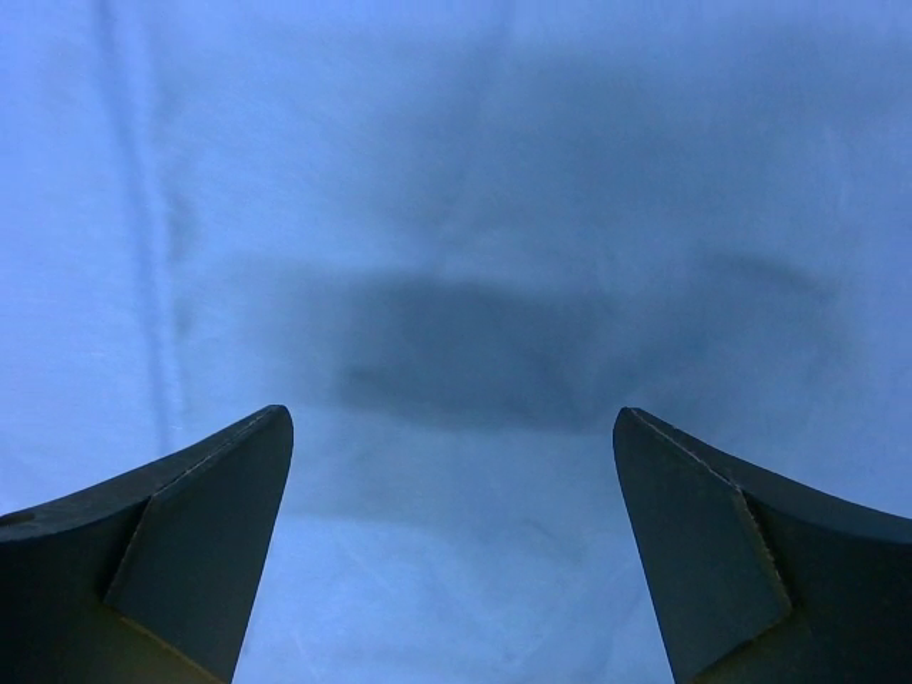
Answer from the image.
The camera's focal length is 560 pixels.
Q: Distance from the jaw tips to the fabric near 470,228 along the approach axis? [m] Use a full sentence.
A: Only counting the approach direction, the fabric near 470,228 is forward of the fingertip plane by 0.04 m.
